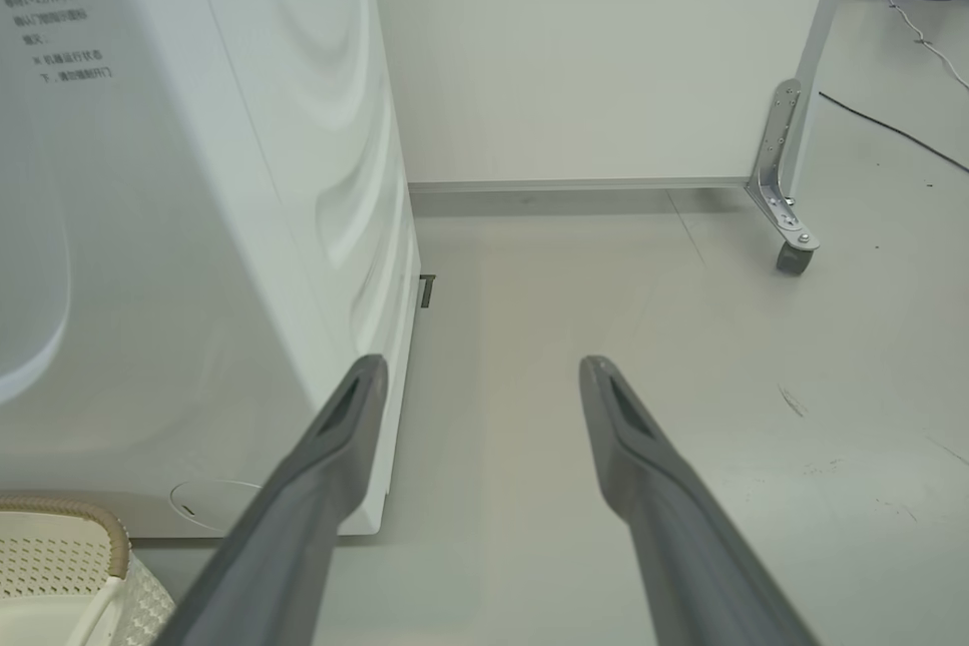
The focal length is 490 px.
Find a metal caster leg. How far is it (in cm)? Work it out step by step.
Pixel: (769, 196)
Edges: (770, 109), (789, 273)
Apparent size = √((789 − 770)² + (273 − 109)²) = 165 px
Physical size ≈ 24.9 cm
Distance from the camera = focal length × physical size / apparent size = 490 × 24.9 / 165 = 73.9 cm
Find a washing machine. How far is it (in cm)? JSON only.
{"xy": [123, 253], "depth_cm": 23.8}
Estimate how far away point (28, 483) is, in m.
0.38
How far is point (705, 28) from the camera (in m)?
0.65
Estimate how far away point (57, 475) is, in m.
0.38
